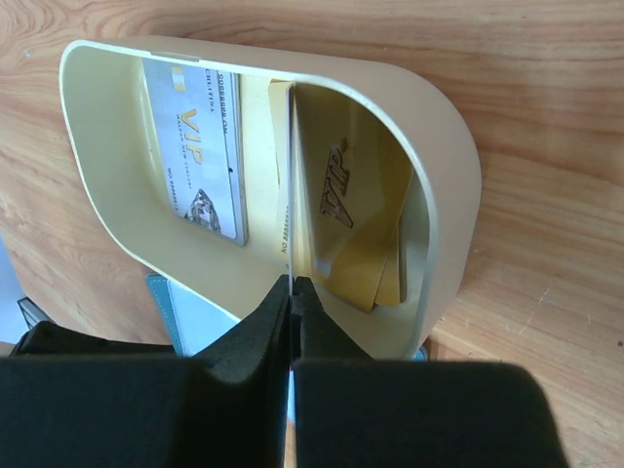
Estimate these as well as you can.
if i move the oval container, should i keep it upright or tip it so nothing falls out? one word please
upright
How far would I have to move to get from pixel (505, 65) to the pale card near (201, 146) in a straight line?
They're about 13.6 cm apart.
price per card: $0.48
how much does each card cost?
each card costs $0.48.
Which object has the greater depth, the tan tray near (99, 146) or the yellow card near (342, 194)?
The tan tray, it's more distant.
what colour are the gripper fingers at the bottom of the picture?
black
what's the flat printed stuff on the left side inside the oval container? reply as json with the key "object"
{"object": "stack of vip cards"}
